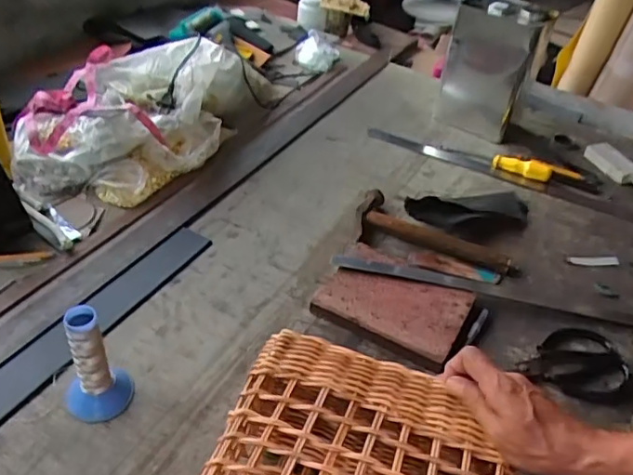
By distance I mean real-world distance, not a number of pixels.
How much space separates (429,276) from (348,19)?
948 millimetres

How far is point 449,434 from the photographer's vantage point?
19.35 inches

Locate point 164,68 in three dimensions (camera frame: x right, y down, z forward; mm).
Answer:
(-264, -294, 999)

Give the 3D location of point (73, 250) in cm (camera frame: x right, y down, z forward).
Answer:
(-33.9, 1.8, 80.5)

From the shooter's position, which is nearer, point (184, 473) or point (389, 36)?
point (184, 473)

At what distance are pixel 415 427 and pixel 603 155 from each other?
842 mm

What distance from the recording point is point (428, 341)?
0.704 metres

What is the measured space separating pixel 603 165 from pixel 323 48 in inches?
25.20

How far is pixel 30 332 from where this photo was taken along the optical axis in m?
0.681

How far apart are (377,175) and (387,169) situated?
0.096ft

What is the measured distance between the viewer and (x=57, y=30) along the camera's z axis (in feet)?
4.312

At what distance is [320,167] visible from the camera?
39.32 inches

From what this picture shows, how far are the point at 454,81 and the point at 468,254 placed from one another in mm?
509

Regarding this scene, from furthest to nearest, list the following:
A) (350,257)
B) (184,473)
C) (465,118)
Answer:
(465,118) > (350,257) > (184,473)

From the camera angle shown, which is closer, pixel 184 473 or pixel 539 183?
pixel 184 473

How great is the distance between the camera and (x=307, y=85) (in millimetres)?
1225

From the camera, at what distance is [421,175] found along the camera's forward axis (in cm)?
103.5

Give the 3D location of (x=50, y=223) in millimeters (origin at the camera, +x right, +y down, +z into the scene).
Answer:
(-382, -20, 826)

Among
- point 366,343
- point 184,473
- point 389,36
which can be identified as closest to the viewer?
point 184,473

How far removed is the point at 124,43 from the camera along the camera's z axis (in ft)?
4.282

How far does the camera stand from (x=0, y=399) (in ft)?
2.034

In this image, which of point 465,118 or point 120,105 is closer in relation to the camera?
point 120,105

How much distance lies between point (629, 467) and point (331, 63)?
1064mm
